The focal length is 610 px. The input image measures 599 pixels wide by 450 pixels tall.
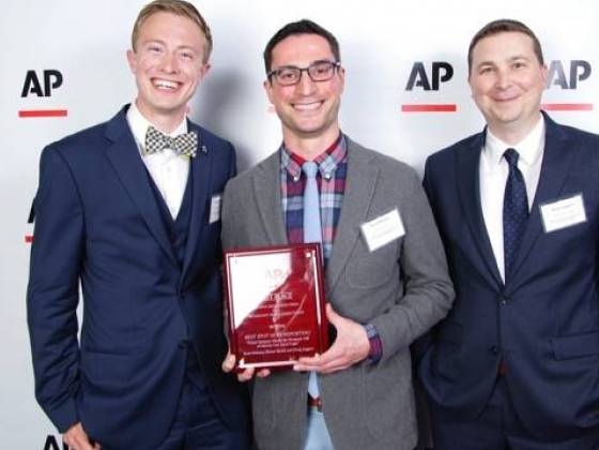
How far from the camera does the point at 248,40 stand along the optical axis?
7.15ft

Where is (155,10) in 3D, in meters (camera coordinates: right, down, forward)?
(-0.39, -0.59, 1.69)

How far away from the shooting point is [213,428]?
1.71 meters

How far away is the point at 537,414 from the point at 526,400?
44 millimetres

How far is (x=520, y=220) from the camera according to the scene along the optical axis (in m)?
1.59

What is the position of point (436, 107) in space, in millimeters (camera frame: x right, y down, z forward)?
(488, -415, 2162)

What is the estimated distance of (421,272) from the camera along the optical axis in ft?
5.22

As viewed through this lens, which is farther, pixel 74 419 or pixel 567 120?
pixel 567 120

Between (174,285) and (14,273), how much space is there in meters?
1.01

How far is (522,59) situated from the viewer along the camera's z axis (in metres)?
1.61

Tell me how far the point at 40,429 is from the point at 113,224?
126 cm

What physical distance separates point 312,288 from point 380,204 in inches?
11.5

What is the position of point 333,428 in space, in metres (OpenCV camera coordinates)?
(0.08, 0.49, 1.48)

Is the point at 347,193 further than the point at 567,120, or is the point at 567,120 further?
the point at 567,120

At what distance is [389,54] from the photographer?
2139 mm

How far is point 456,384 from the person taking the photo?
65.6 inches

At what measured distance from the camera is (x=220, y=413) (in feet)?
5.58

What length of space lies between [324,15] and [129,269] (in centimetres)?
113

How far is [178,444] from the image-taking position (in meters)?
1.65

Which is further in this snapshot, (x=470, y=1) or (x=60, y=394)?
(x=470, y=1)

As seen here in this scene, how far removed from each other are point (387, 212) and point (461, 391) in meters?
0.54
